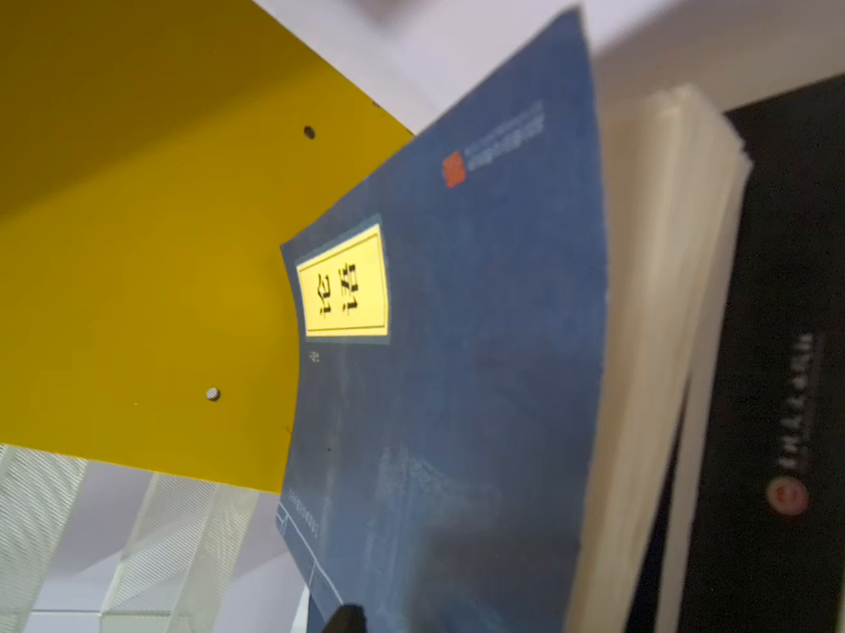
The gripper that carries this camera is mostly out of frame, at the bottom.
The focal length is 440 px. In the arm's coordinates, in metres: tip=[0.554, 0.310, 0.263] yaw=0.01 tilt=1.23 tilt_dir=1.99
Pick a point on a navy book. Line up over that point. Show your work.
Navy book: pixel (449, 272)
Going straight down, the gripper lands at: (457, 623)
Gap right in the image ≈ 0.028 m
Gap up in the image ≈ 0.060 m
Image right, in the arm's axes = (cos(yaw), sin(yaw)) = (cos(0.01), sin(0.01)) = (1.000, 0.010)
Image up, in the arm's axes = (-sin(yaw), cos(yaw)) = (-0.010, 1.000)
Move = gap right · image right + gap up · image up = 0.028 · (1.000, 0.010) + 0.060 · (-0.010, 1.000) = (0.027, 0.060) m
New position = tip + move = (0.554, 0.310) + (0.027, 0.060) = (0.581, 0.370) m
Length of the move = √(0.027² + 0.060²) = 0.066 m
Already lined up (within 0.02 m)? 0.066 ≥ 0.02, so no
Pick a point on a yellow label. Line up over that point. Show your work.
Yellow label: pixel (340, 275)
Going straight down, the gripper lands at: (457, 623)
Gap right in the image ≈ -0.034 m
Gap up in the image ≈ 0.104 m
Image right, in the arm's axes = (cos(yaw), sin(yaw)) = (cos(0.01), sin(0.01)) = (1.000, 0.010)
Image up, in the arm's axes = (-sin(yaw), cos(yaw)) = (-0.010, 1.000)
Move = gap right · image right + gap up · image up = -0.034 · (1.000, 0.010) + 0.104 · (-0.010, 1.000) = (-0.035, 0.104) m
New position = tip + move = (0.554, 0.310) + (-0.035, 0.104) = (0.519, 0.414) m
Length of the move = √((-0.035)² + 0.104²) = 0.110 m
Already lined up (within 0.02 m)? 0.110 ≥ 0.02, so no
